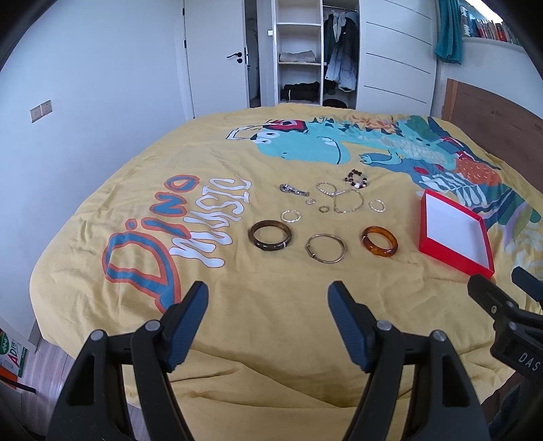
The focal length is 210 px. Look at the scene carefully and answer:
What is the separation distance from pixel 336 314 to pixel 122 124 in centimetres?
191.2

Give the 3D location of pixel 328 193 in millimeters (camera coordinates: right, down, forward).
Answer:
(139, -82, 470)

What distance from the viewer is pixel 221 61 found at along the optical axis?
150.5 centimetres

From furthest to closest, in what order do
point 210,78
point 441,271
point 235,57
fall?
point 210,78 > point 235,57 > point 441,271

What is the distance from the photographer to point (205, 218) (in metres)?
0.406

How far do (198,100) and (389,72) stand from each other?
1.972 m

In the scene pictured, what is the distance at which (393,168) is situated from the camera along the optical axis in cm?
56.6

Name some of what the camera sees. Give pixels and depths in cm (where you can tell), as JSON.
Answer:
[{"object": "amber bangle", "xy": [379, 241]}, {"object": "yellow dinosaur bedspread", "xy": [238, 339], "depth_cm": 23.4}, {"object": "dark brown bangle", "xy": [270, 235]}, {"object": "chain necklace", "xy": [343, 198]}, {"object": "thin metal bangle", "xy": [326, 248]}, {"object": "carton", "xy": [10, 353]}]

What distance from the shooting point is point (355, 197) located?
461 mm

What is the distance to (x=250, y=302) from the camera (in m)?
0.276

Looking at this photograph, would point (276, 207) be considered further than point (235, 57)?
No

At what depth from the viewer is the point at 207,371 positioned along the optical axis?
7.50 inches

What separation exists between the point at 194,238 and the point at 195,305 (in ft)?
0.928

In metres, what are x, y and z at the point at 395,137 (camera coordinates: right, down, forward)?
(0.602, -0.430, 0.786)

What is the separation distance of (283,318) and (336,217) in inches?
9.45

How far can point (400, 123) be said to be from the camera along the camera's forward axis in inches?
37.73

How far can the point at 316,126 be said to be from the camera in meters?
0.854

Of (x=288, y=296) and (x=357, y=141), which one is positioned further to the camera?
(x=357, y=141)
